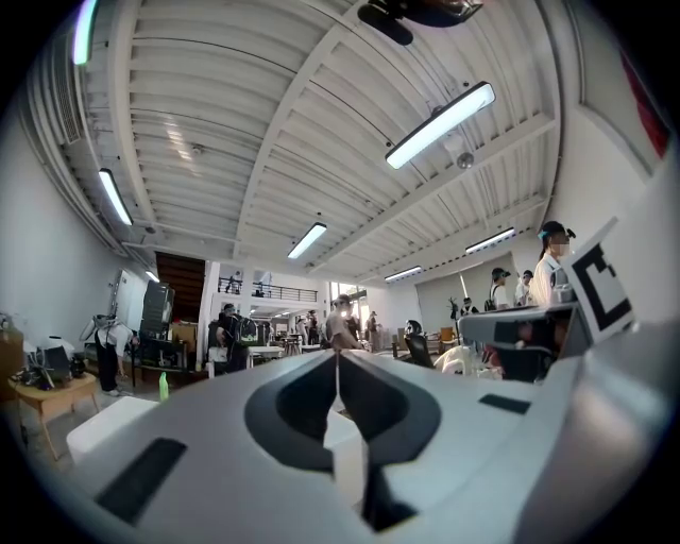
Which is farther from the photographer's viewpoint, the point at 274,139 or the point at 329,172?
the point at 329,172

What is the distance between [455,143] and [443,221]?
1.872m

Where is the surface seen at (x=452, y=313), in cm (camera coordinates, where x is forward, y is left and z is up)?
(429.1, -353.4, -128.3)

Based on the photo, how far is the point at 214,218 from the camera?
2215 millimetres

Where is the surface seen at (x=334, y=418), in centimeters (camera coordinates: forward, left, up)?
(80.2, 2.6, -91.5)

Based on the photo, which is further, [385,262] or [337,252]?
[385,262]

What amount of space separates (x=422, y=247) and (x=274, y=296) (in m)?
4.277

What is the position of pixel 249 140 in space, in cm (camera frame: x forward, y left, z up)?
(124.4, 91.7, 136.2)

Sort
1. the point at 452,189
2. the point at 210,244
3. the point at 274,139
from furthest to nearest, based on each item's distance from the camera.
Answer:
the point at 210,244, the point at 452,189, the point at 274,139

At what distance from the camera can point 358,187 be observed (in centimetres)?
200.7

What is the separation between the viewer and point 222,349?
234.9 centimetres

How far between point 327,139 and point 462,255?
4.869 m

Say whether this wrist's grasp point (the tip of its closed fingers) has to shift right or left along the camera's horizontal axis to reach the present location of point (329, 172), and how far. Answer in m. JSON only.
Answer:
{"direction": "left", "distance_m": 0.111}

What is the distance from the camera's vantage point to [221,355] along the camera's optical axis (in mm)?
2250

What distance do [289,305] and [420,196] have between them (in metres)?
4.215

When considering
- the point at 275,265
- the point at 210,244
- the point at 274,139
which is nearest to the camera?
the point at 274,139

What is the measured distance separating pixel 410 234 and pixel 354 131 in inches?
93.03

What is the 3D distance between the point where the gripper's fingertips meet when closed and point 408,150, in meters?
1.700

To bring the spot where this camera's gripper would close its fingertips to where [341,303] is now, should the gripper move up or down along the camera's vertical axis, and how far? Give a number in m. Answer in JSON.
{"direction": "down", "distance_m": 0.361}

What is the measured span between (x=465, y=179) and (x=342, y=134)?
187.3cm

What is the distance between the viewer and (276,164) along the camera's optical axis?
157.2cm

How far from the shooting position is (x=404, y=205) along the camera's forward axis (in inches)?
85.06

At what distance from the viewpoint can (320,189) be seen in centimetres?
200.0

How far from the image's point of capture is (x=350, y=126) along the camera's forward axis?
126.0 centimetres

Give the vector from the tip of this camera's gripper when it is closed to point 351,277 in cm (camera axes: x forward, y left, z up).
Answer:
(476.6, -38.5, -10.3)

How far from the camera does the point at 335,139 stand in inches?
54.42
